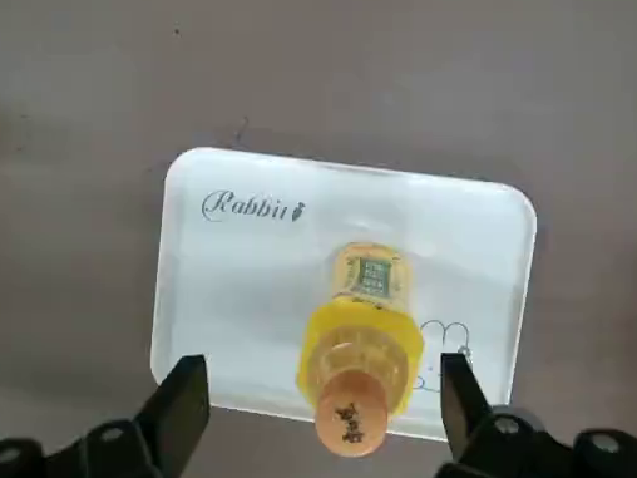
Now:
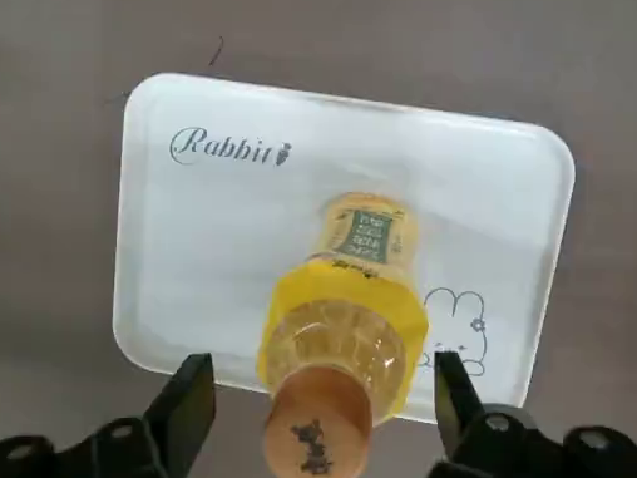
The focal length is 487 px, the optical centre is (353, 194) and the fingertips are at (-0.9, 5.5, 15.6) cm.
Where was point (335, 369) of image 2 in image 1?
[361, 371]
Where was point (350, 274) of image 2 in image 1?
[365, 306]
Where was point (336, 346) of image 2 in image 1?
[358, 360]
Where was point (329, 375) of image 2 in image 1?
[358, 374]
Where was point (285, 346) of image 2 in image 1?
[323, 360]
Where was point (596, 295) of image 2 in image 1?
[560, 322]
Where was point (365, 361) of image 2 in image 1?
[380, 369]
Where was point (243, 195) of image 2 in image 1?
[264, 245]
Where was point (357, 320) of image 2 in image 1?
[372, 341]
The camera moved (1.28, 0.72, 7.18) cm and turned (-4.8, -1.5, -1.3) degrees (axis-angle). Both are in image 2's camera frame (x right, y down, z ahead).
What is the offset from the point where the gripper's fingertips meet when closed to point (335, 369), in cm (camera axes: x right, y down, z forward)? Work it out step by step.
Same point in image 1: (361, 371)
Lens distortion: small
Without the rotation = (361, 371) rotated by (4.8, 1.5, 1.3) degrees = (370, 326)
Disparity in y = 326 − 369 = -43 px
Pixels from centre = 326 − 194 = 132 px
Depth = (focal length × move down − pixels from centre × move ahead) / disparity = (487 × 0.72 − 132 × 7.18) / (-43) = (350.64 − 947.76) / (-43) = -597.12 / (-43) = 13.9 cm
Right of the camera = (x − centre x) × depth / focal length = (335 − 353) × 13.9 / 487 = -0.5 cm
Down from the camera = (y − centre y) × depth / focal length = (369 − 194) × 13.9 / 487 = 5.0 cm
Offset = (right, down, depth) − fingertips = (-0.5, 5.0, 13.9) − (-0.9, 5.5, 15.6) = (0.4, -0.5, -1.7) cm
Would closing now pinch that exact spot? yes
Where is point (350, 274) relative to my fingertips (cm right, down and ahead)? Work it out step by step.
Same point in image 1: (365, 306)
Lens distortion: small
Without the rotation = (365, 306) rotated by (4.8, 1.5, 1.3) degrees = (375, 264)
Disparity in x = 375 − 350 = 25 px
Pixels from centre = 375 − 353 = 22 px
Depth = (focal length × move right − pixels from centre × move ahead) / disparity = (487 × 1.28 − 22 × 7.18) / 25 = (623.36 − 157.96) / 25 = 465.4 / 25 = 18.6 cm
Right of the camera = (x − centre x) × depth / focal length = (350 − 353) × 18.6 / 487 = -0.1 cm
Down from the camera = (y − centre y) × depth / focal length = (274 − 194) × 18.6 / 487 = 3.1 cm
Offset = (right, down, depth) − fingertips = (-0.1, 3.1, 18.6) − (-0.9, 5.5, 15.6) = (0.8, -2.4, 3.0) cm
Would closing now pinch that exact spot? no
